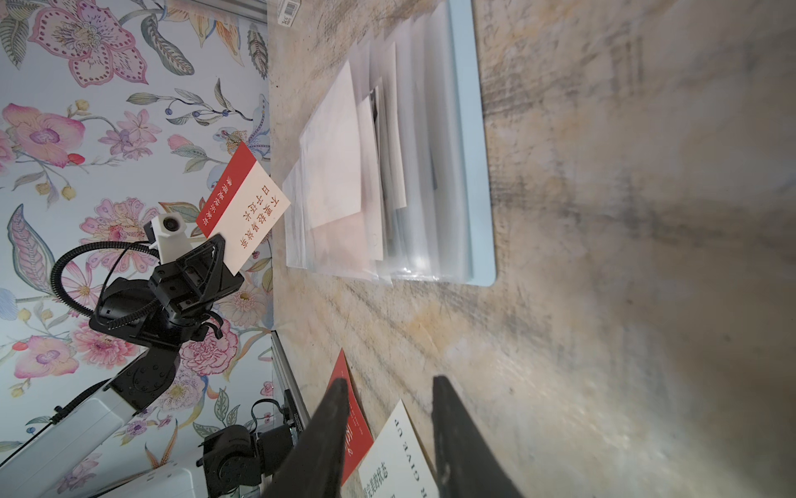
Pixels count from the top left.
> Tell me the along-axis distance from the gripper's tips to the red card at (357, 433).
10.7cm ahead.
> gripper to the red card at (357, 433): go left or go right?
Pretty sure it's left.
